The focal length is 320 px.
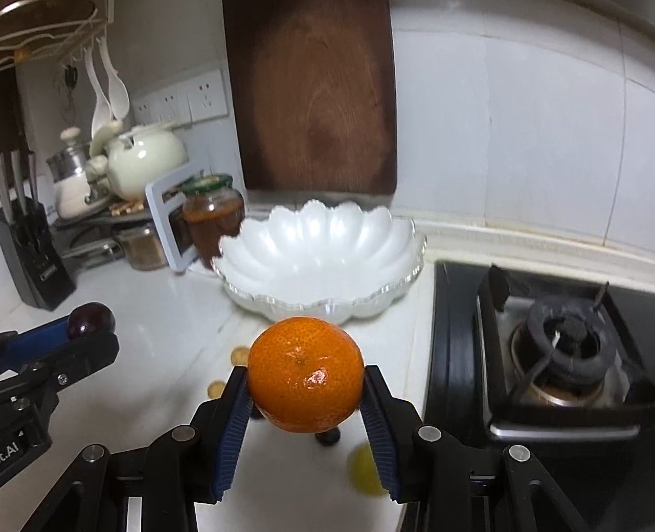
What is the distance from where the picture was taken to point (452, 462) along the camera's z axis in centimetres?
6.2

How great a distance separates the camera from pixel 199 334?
37.2 centimetres

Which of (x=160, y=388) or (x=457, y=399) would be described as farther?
(x=160, y=388)

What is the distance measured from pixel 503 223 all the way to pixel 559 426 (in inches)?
14.06

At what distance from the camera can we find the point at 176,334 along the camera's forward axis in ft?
1.22

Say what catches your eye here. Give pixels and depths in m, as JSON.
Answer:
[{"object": "jar", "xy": [214, 218], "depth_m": 0.450}, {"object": "bowl", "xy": [321, 257], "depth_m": 0.499}, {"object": "orange", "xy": [306, 377], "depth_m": 0.096}, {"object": "wooden cutting board", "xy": [316, 75], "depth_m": 0.412}, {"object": "plum", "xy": [91, 319], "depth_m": 0.122}]

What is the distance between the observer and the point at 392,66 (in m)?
0.37

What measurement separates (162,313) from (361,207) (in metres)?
0.36

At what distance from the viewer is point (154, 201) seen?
0.42 meters

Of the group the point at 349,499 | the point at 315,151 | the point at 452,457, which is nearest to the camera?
the point at 452,457

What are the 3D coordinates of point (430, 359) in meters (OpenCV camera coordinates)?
(0.111, 0.098, 0.315)

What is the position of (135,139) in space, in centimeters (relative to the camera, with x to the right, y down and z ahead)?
(-31.8, -22.2, 43.0)

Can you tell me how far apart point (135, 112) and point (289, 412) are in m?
0.73

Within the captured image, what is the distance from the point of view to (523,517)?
0.135 ft

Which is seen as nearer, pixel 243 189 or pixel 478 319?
pixel 478 319

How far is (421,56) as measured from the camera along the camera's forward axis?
37.7 cm

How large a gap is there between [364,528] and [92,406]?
12.63 inches

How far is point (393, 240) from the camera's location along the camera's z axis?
1.542 ft
